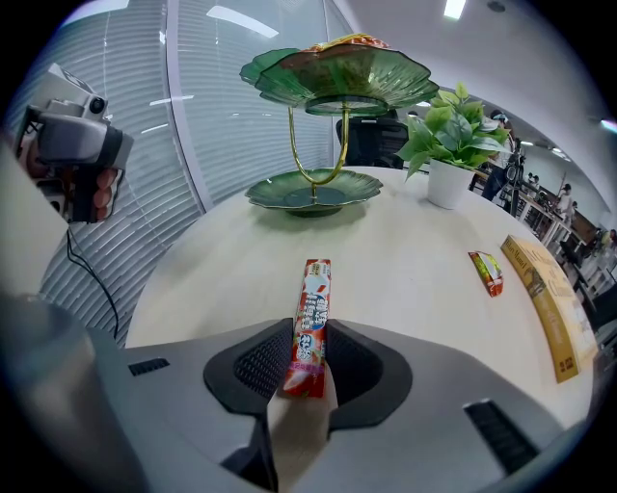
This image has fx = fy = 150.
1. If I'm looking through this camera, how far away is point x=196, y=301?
Its depth is about 13.1 cm.
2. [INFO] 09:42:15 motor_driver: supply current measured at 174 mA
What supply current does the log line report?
The log line reports a supply current of 174 mA.
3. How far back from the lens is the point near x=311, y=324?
I'd estimate 10.9 cm.
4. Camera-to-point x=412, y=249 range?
About 16.8 cm from the camera.
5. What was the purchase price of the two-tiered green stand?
The photo cannot show that.
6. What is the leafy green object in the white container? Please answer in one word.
Plant
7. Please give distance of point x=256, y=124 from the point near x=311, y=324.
Estimated: 67.1 cm.
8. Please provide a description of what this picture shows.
A gripper holds a narrow red packet over a pale round table bearing a two-tiered green stand, a potted plant, a small wrapped item and a yellow box, with an office-like room in the background.
